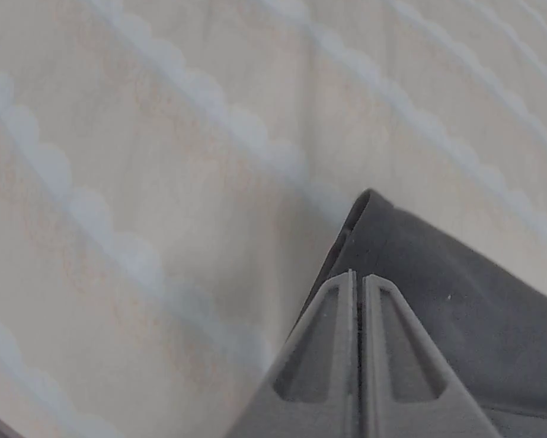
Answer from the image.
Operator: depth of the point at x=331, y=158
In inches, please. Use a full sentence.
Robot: From where the picture was taken, the point at x=331, y=158 is about 6.0 inches away.
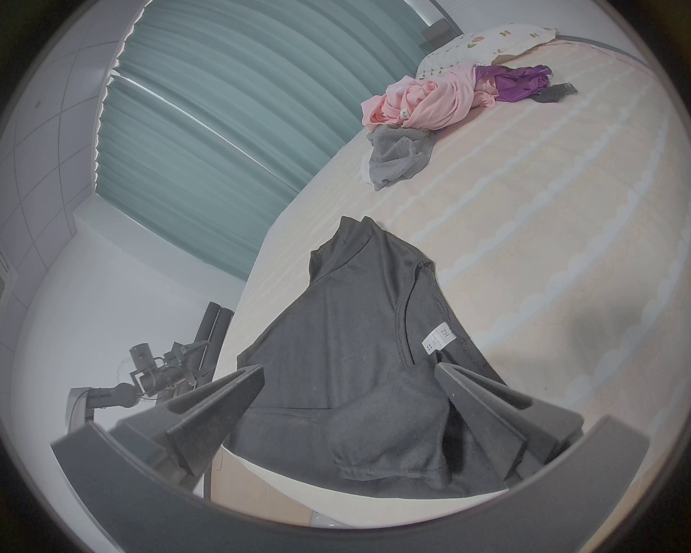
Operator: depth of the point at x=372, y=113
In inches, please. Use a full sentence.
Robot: From where the picture was taken, the point at x=372, y=113 is about 12.1 inches away.
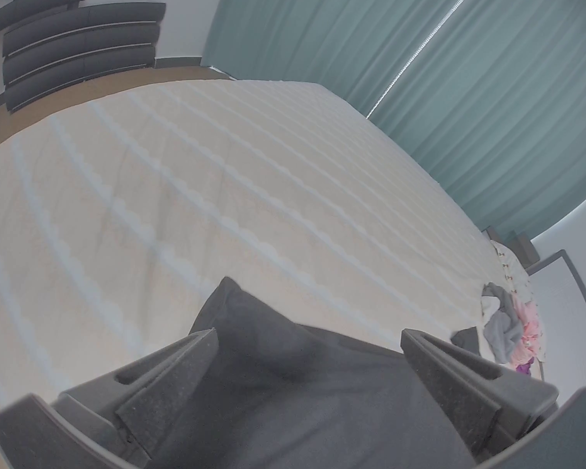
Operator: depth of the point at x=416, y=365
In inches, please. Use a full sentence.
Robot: From where the picture was taken, the point at x=416, y=365 is about 2.7 inches away.
